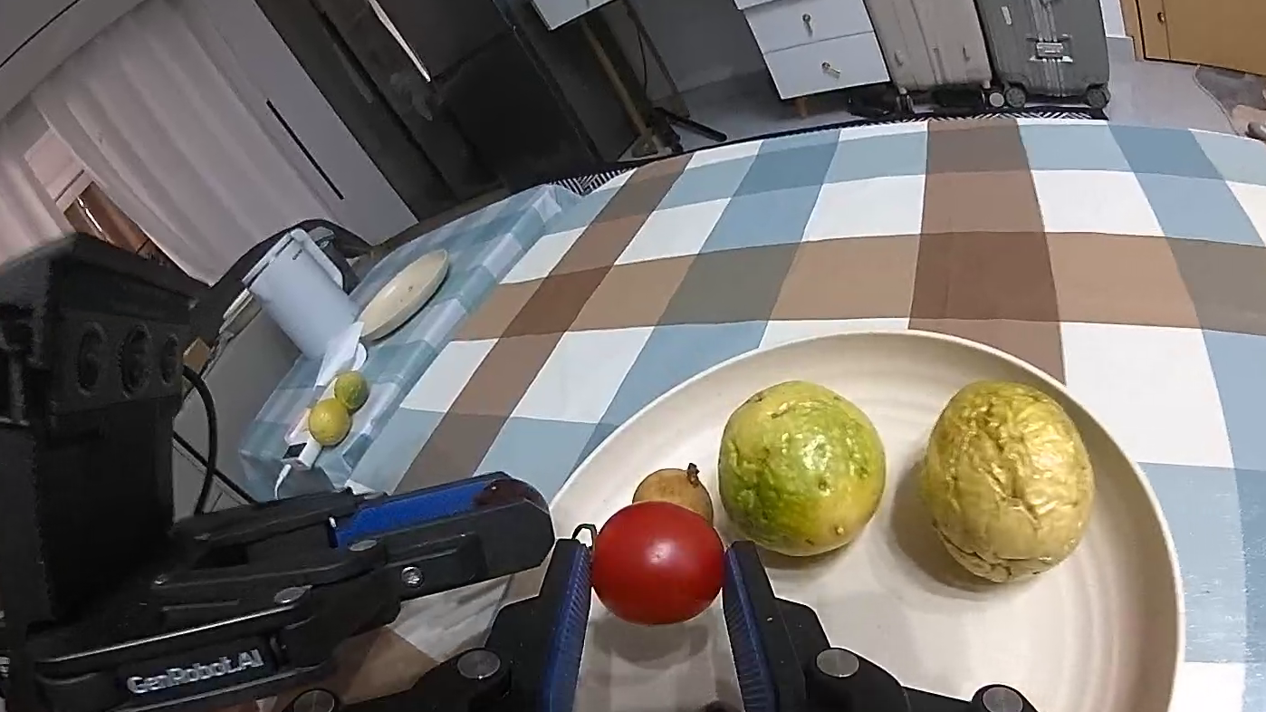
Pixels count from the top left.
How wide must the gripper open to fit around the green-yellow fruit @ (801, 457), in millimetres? About 46 millimetres.
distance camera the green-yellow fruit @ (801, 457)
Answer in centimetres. Estimated at 13.9 centimetres.
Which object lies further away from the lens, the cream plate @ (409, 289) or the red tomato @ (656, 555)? Probably the cream plate.
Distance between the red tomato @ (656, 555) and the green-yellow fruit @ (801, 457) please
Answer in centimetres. Looks like 4.8 centimetres.
